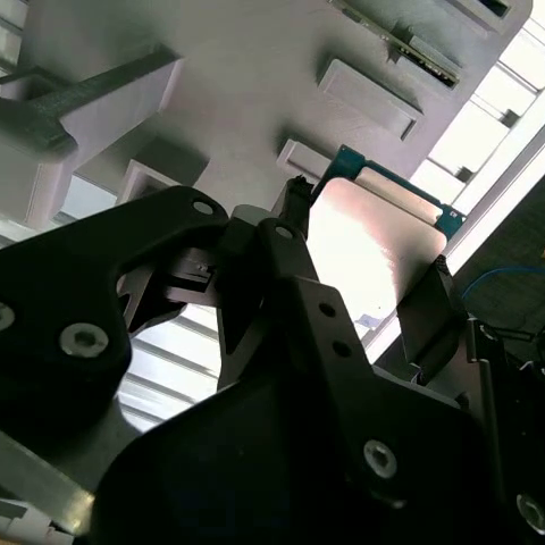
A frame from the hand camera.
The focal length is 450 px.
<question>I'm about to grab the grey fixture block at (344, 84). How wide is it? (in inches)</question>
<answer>0.6</answer>
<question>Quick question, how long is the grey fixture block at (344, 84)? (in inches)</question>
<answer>2.1</answer>
